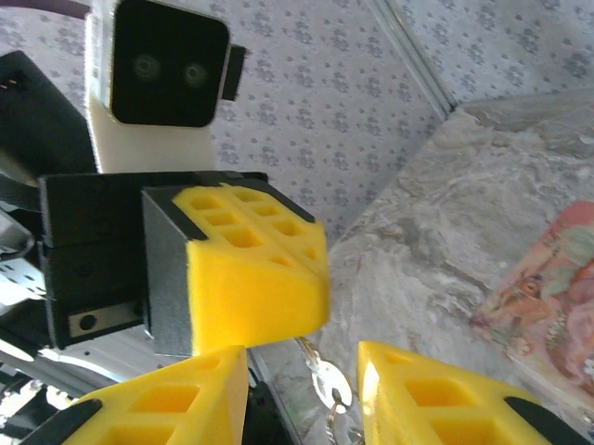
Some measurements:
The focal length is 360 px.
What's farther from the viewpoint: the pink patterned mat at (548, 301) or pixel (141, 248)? pink patterned mat at (548, 301)
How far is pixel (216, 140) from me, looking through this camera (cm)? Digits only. 71.6
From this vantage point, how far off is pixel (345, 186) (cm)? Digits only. 83.2
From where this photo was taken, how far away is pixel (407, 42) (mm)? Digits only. 788
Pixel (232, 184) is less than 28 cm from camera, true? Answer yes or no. Yes
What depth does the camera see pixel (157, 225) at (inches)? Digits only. 4.2
